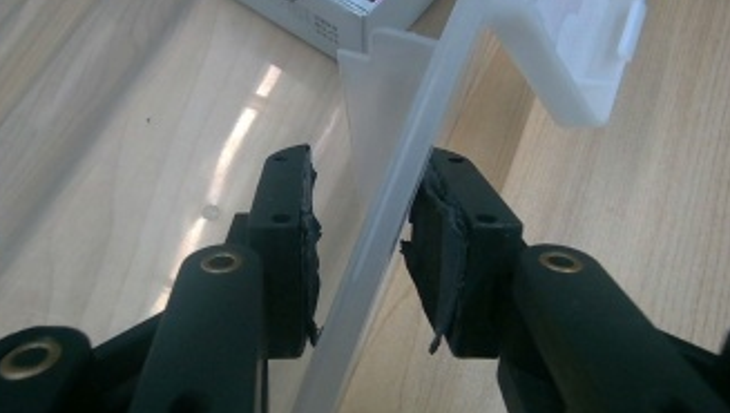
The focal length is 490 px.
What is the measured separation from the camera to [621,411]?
0.170 feet

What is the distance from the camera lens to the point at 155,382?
0.174ft

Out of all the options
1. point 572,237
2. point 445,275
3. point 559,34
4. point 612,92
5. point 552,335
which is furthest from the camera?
point 572,237

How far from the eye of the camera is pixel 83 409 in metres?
0.058

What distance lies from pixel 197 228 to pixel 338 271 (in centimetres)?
5.5

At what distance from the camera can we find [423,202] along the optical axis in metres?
0.095

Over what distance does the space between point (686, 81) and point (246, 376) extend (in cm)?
20.9

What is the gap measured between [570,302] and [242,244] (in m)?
0.052

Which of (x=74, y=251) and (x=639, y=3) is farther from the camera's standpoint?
(x=74, y=251)

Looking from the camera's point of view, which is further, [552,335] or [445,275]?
[445,275]

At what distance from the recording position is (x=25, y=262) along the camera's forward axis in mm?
173

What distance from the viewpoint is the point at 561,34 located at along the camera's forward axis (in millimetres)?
115

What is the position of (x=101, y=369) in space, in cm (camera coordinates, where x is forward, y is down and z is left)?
(6.4, 2.2, 3.6)

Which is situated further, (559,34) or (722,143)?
(722,143)

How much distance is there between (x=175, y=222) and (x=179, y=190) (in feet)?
0.042

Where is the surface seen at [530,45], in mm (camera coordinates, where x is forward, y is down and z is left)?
(108, -35, -36)

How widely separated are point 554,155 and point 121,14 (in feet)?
0.651

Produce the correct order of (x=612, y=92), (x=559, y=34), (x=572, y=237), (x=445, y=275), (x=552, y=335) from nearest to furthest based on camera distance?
(x=552, y=335) → (x=445, y=275) → (x=559, y=34) → (x=612, y=92) → (x=572, y=237)

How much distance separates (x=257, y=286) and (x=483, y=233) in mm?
36

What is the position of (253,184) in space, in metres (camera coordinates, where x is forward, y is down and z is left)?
(0.183, -0.009, 0.043)

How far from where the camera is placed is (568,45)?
11.9 cm

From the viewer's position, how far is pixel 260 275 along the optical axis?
7.2 centimetres

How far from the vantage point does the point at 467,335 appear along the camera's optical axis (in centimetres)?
8.5
